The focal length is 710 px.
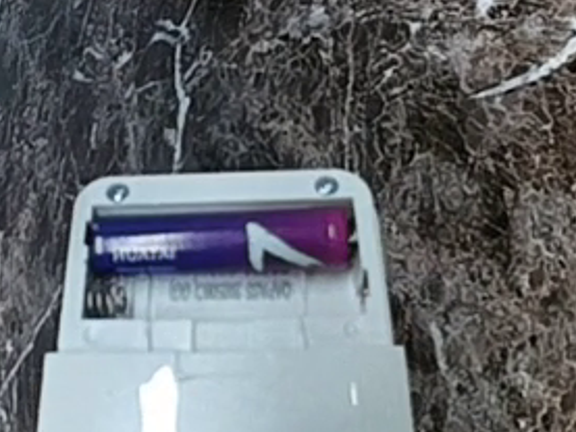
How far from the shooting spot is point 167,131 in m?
0.349

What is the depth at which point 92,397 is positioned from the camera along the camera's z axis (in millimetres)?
96

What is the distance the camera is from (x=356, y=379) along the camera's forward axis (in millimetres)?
99

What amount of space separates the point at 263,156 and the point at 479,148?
0.100m

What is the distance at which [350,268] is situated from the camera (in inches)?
4.65

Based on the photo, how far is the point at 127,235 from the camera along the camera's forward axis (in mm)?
116

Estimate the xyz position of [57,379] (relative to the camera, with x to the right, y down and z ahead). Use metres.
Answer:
(-0.033, 0.024, 0.098)

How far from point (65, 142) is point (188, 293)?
323 mm

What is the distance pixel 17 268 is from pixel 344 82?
9.57 inches

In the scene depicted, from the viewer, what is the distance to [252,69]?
0.321 m

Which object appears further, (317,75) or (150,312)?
(317,75)

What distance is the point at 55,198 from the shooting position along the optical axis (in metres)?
0.402

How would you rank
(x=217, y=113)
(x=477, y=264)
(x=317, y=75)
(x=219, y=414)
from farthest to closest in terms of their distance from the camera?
(x=217, y=113) → (x=317, y=75) → (x=477, y=264) → (x=219, y=414)

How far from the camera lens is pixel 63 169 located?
403mm

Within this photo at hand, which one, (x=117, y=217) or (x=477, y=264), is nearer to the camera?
(x=117, y=217)

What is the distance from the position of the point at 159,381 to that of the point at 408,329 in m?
0.156

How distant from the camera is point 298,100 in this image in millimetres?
299

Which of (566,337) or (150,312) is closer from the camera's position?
(150,312)

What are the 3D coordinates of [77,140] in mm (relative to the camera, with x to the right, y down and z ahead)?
(-122, -44, 400)

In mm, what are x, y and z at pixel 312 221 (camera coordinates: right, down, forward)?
(4, 1, 119)

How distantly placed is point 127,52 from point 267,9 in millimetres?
105

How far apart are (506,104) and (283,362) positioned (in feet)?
0.547

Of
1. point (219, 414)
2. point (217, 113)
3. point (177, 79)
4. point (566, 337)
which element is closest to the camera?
point (219, 414)
